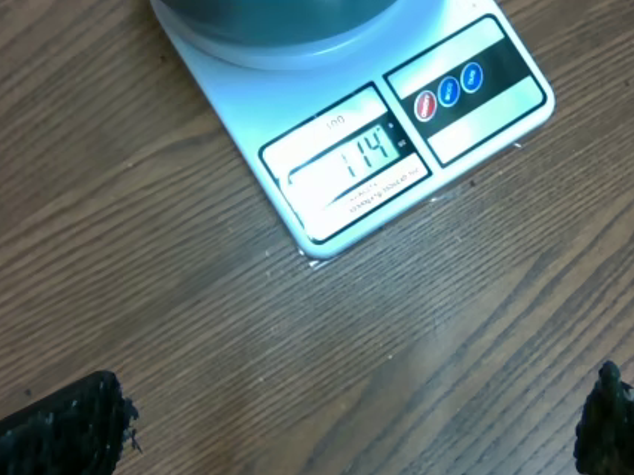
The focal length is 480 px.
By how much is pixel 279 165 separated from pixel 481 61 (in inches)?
4.50

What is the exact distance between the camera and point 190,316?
24.4 centimetres

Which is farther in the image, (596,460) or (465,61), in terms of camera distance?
(465,61)

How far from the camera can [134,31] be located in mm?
273

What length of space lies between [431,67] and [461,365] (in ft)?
0.487

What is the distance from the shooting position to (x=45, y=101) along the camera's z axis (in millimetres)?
270

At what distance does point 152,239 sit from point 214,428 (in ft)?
0.319

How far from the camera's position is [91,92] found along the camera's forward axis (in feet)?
0.881

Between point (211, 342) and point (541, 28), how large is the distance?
0.243m

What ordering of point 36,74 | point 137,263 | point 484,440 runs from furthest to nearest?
point 36,74 → point 137,263 → point 484,440

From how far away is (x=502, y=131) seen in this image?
232 millimetres

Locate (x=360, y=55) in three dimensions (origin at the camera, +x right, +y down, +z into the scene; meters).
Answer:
(0.022, -0.090, 0.237)

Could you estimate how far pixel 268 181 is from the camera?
0.764ft

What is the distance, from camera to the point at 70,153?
0.864ft

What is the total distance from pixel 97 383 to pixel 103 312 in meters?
0.169

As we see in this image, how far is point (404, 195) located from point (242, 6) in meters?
0.110

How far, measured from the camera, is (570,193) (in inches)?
9.44

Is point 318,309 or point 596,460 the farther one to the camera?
point 318,309

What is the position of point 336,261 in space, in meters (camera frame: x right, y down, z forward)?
(0.010, 0.012, 0.243)

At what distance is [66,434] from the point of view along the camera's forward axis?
83 mm

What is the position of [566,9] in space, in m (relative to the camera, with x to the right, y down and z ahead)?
(0.141, -0.129, 0.257)

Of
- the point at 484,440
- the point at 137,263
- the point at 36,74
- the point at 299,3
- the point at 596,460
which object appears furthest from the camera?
the point at 36,74

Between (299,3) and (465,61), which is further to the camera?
(465,61)
